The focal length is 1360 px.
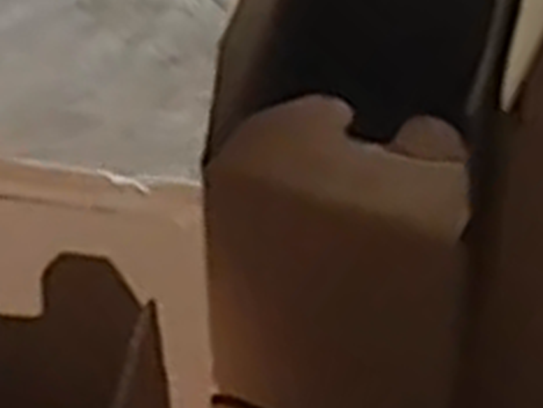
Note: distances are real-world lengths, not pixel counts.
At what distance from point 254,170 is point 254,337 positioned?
9.2cm

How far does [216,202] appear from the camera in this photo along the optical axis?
534 millimetres

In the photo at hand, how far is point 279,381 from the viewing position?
594 millimetres

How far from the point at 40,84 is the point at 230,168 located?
197.1cm

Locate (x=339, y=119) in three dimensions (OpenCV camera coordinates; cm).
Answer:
(2.6, -3.3, 52.7)

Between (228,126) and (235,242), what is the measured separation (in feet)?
0.163

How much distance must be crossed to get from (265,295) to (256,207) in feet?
0.164

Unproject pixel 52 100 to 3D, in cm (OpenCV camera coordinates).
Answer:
(-39.7, -18.7, 244.6)

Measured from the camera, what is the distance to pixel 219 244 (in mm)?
549

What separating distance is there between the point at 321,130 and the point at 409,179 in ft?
0.129

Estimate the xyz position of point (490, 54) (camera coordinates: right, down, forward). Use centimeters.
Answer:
(7.4, -5.1, 46.9)

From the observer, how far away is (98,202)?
88.9cm

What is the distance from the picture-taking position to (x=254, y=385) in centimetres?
60.2

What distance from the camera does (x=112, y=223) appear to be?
899 mm

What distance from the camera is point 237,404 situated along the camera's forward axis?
61.1 centimetres

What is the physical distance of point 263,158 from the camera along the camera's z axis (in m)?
0.520

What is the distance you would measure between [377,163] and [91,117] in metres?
1.629

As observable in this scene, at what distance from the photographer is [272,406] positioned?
0.604 metres
